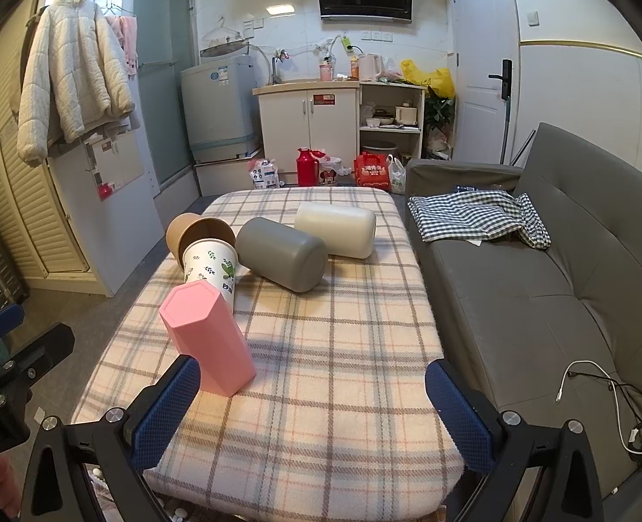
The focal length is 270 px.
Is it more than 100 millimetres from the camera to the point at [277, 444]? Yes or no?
yes
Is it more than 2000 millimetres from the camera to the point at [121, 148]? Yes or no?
no
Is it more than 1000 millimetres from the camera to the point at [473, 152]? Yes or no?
yes
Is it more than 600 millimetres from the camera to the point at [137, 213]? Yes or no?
yes
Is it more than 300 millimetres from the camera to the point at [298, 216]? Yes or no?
yes
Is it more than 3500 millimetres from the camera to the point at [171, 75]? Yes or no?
no
